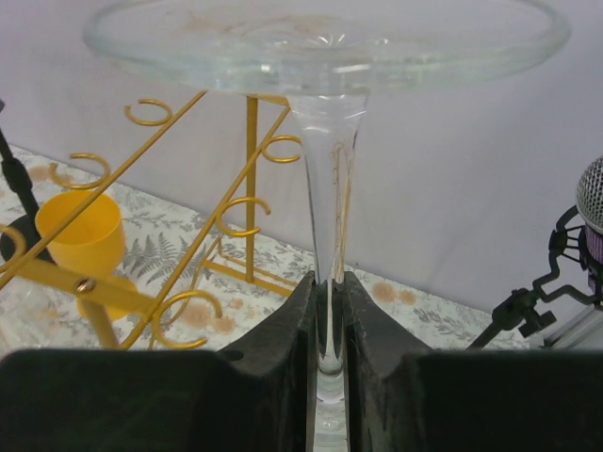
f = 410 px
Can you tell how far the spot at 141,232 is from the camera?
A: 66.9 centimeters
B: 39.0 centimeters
A

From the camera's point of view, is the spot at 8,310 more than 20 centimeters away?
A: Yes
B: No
A

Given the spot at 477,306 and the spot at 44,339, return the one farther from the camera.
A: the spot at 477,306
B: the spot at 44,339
A

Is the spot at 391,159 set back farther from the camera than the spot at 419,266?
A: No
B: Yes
A

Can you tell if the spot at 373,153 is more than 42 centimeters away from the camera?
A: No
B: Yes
B

